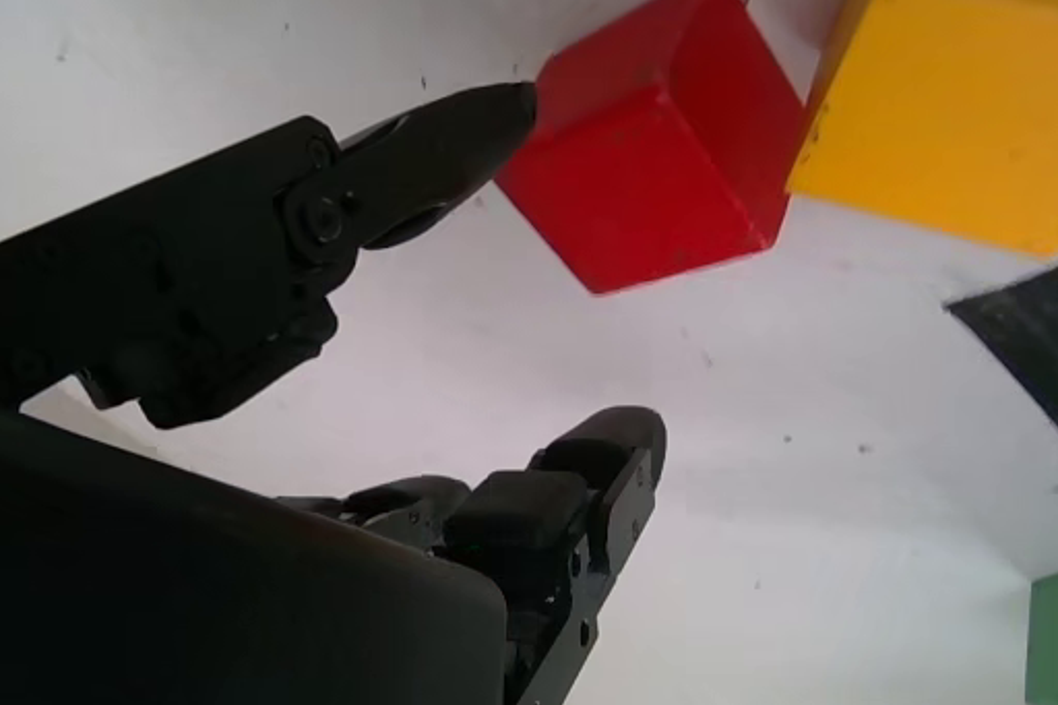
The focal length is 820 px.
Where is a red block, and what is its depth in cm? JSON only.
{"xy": [654, 164], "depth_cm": 16.2}
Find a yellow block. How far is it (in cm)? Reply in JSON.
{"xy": [947, 100], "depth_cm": 12.8}
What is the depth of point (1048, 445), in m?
0.247
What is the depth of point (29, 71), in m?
0.304
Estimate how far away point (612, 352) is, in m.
0.298
